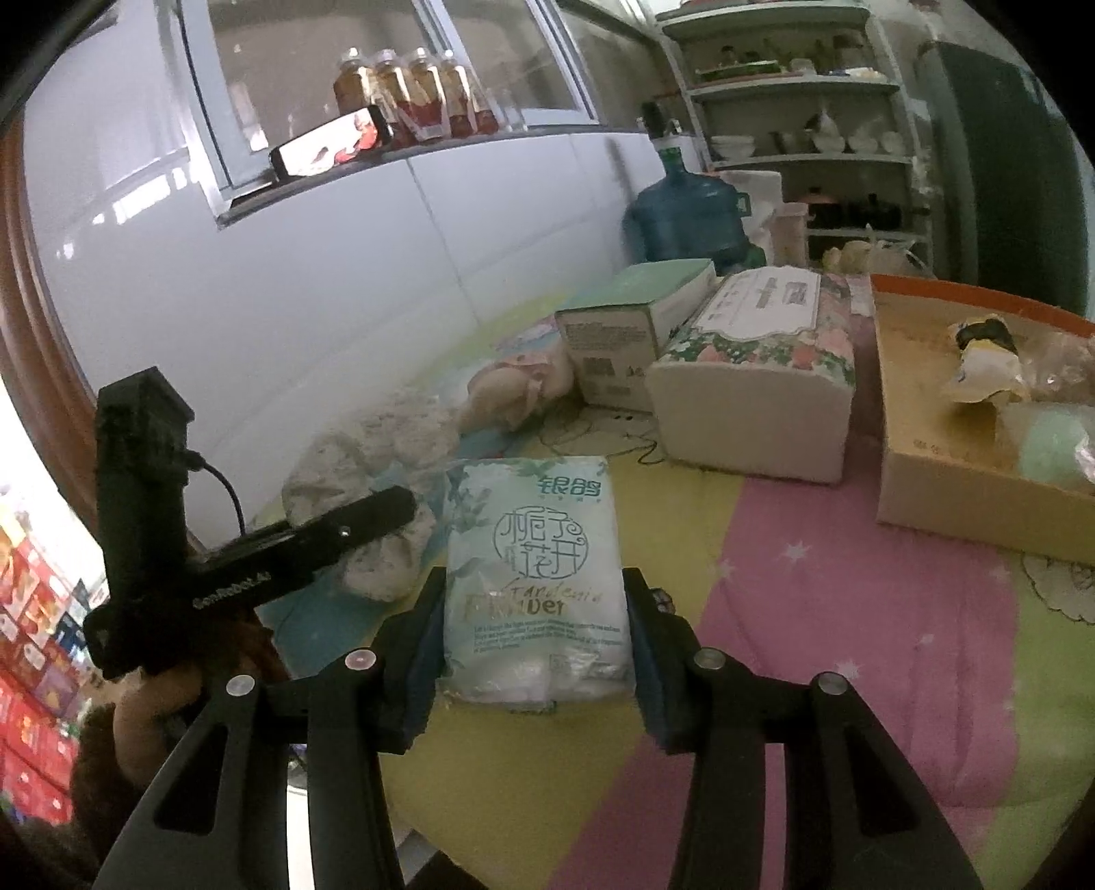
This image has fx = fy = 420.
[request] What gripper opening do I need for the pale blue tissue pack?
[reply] I'd say 44 millimetres.
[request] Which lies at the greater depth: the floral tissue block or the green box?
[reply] It's the green box.
